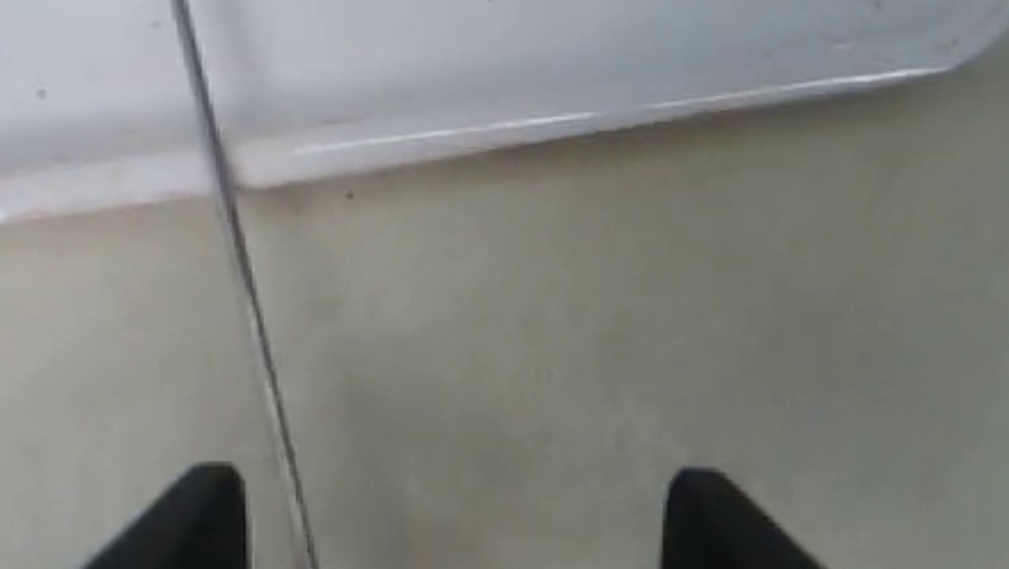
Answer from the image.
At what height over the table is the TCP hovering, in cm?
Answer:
3.8 centimeters
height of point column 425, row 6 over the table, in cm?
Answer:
0.0 centimeters
